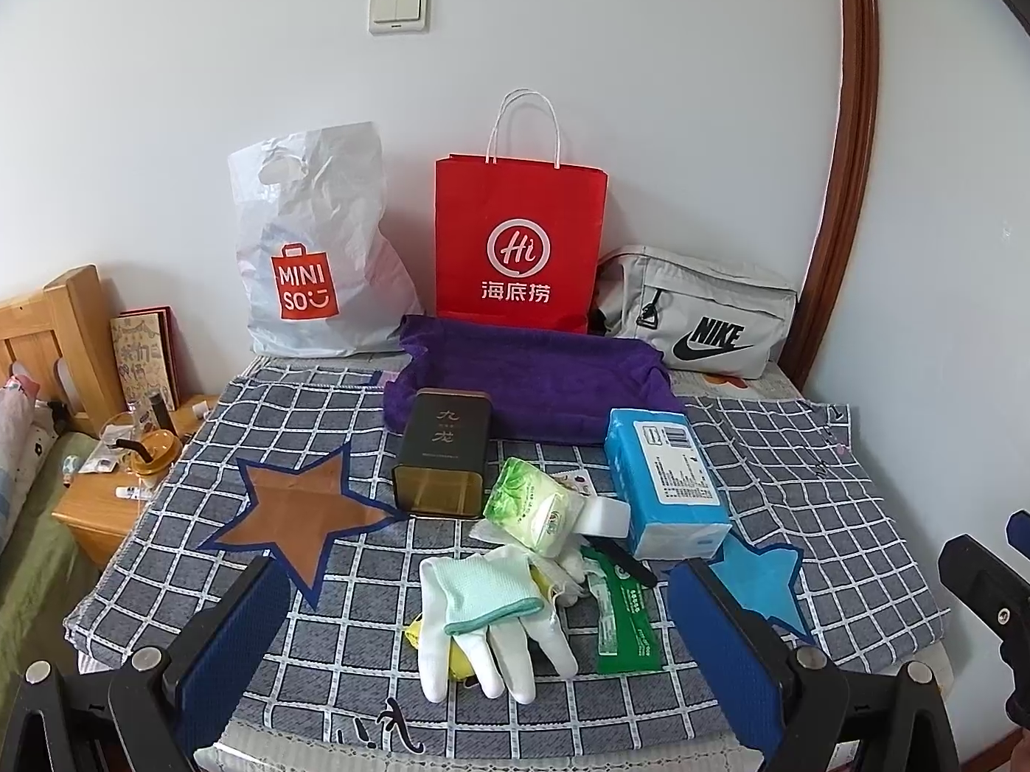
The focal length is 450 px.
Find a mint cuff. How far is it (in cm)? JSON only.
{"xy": [488, 610], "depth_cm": 28.8}
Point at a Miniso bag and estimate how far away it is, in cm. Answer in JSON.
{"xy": [318, 252], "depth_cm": 49.1}
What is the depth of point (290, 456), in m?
0.459
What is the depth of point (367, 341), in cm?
60.1
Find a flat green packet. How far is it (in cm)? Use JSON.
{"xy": [624, 621], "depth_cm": 31.9}
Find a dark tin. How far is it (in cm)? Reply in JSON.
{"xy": [447, 451], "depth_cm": 39.4}
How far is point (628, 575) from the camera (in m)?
0.369
